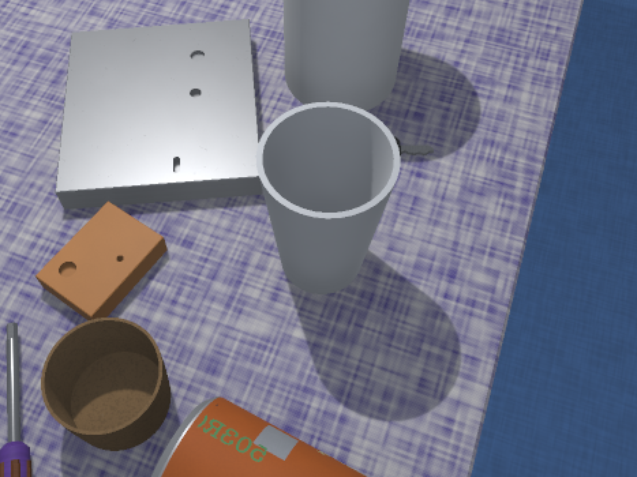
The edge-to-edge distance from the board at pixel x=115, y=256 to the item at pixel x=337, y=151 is 6.6 centimetres.
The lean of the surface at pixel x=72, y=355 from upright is 3°.
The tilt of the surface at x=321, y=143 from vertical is 6°.
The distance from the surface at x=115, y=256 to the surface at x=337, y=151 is 13.9 centimetres.
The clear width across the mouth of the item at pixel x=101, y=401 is 5.5 centimetres.
